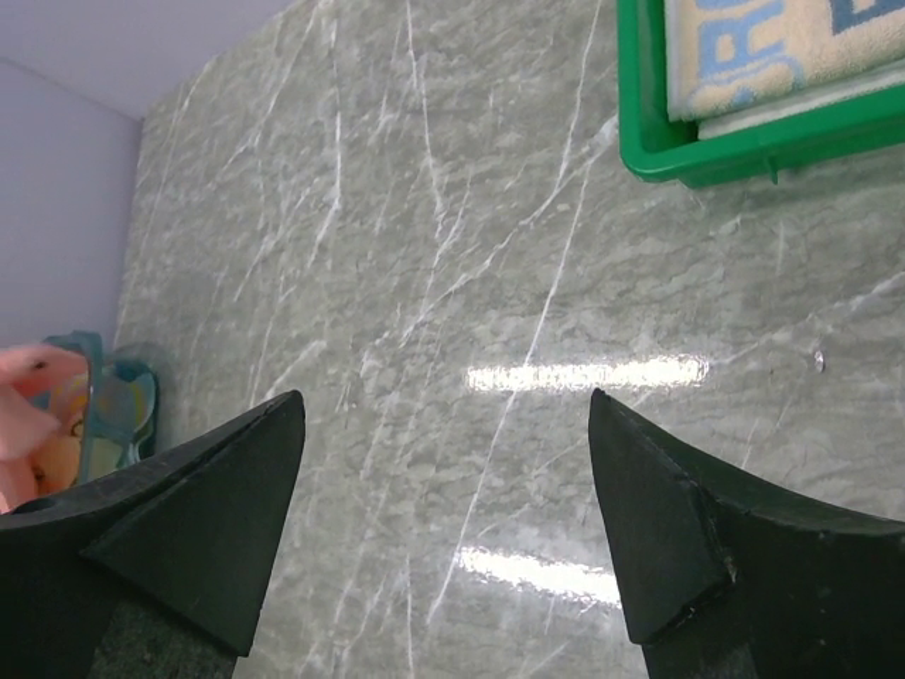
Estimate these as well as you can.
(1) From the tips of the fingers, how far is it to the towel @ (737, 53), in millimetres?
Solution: 263 mm
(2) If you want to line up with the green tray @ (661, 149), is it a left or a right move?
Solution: right
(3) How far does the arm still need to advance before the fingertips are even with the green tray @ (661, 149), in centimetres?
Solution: 17.9 cm
